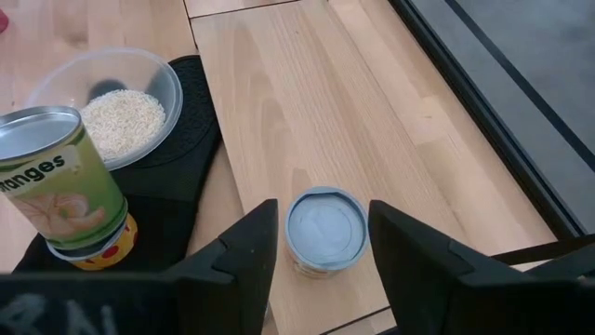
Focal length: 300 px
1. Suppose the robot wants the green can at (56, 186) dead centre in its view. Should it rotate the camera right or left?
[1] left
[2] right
1
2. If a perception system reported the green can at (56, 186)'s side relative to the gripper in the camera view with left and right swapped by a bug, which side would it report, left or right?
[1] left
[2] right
2
